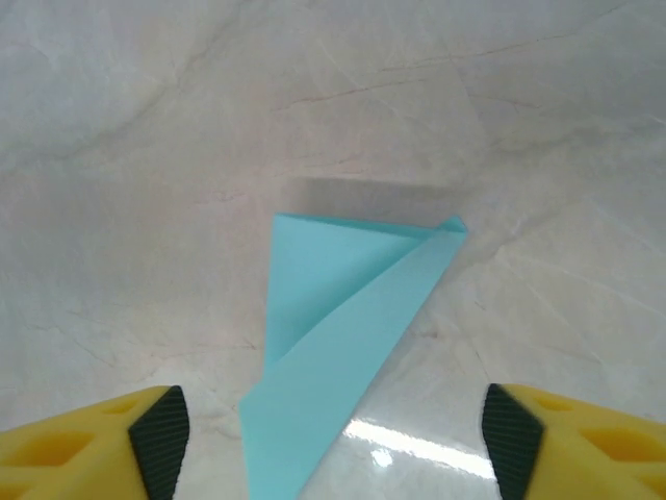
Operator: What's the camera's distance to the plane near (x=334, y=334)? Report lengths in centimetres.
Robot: 18.6
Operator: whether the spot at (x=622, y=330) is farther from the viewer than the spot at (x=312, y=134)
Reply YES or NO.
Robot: NO
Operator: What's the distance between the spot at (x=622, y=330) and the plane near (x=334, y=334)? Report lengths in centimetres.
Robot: 11.3
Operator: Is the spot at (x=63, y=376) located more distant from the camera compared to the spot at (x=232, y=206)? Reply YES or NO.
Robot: YES
